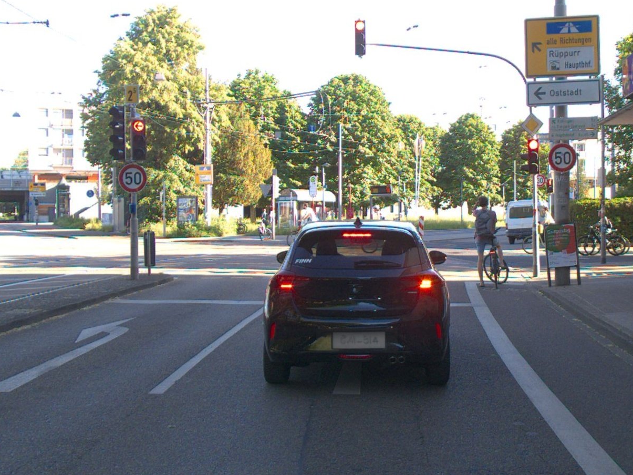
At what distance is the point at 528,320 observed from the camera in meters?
12.1

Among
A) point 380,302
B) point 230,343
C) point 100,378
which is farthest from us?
point 230,343

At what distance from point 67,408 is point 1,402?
2.03 feet

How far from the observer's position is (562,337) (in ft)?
34.0

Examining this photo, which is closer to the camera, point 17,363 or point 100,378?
point 100,378

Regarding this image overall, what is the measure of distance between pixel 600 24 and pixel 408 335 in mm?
12250

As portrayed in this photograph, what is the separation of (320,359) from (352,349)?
283 millimetres

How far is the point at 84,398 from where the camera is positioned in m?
7.16

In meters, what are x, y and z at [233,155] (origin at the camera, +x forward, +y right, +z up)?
(64.77, -6.25, 5.91)

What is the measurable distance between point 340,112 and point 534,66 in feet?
186

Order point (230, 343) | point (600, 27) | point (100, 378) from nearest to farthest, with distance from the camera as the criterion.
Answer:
point (100, 378), point (230, 343), point (600, 27)

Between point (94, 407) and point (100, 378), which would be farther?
point (100, 378)

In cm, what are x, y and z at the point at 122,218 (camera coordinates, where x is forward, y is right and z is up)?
(6713, -1491, 139)

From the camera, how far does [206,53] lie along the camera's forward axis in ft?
206

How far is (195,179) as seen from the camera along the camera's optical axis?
5667cm

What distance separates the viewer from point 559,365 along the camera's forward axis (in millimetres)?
8460

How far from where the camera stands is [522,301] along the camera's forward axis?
1477 centimetres

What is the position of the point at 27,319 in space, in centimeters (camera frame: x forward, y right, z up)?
(1163, -382, -103)

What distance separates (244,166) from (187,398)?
57270 millimetres

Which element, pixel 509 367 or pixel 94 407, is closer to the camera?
pixel 94 407

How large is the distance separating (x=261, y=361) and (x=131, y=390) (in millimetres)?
1831

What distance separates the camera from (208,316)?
12.8 m

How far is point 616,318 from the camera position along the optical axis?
36.6 feet
